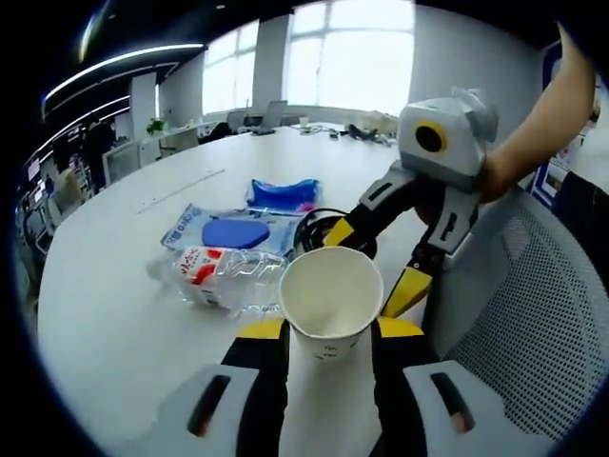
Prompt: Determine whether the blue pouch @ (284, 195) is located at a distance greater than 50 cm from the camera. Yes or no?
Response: no

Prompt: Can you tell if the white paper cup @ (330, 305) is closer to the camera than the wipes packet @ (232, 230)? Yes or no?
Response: yes

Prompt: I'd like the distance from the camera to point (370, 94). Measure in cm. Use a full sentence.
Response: The camera is separated from point (370, 94) by 190.8 cm.

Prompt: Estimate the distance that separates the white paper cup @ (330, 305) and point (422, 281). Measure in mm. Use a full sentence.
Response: The white paper cup @ (330, 305) and point (422, 281) sit about 69 mm from each other.

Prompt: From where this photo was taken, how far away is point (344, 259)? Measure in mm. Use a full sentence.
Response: From where the picture was taken, point (344, 259) is about 142 mm away.

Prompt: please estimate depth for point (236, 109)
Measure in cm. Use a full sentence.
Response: Point (236, 109) appears at a camera distance of 285.1 cm.

